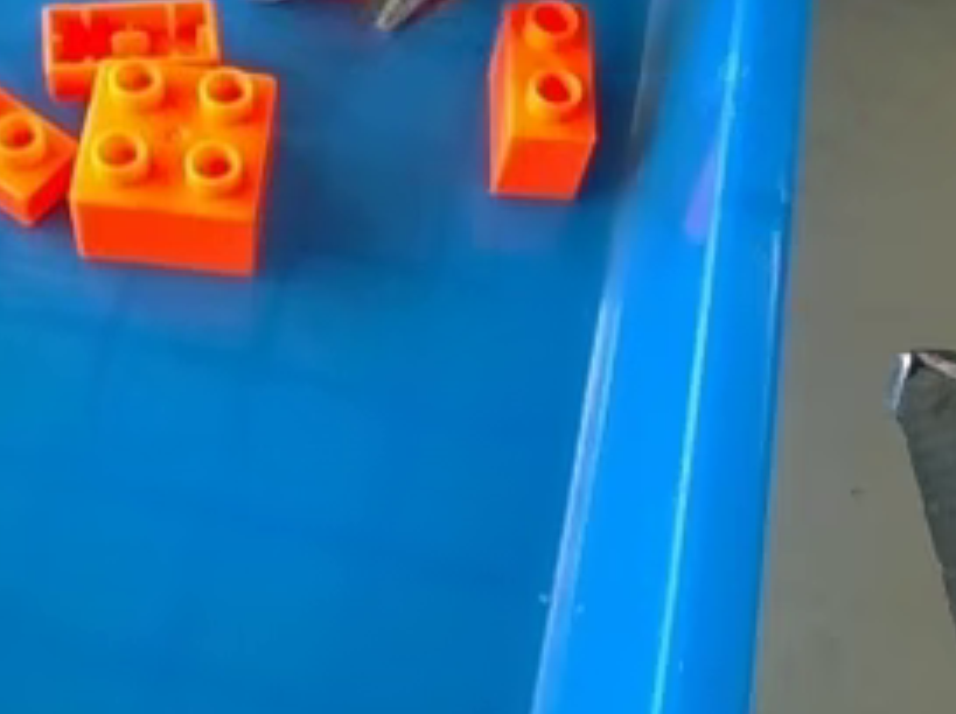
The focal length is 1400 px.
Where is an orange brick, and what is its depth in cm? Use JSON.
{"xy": [173, 152], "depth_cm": 22.3}
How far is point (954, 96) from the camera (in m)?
0.26
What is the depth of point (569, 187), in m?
0.23
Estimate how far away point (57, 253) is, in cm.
23.3
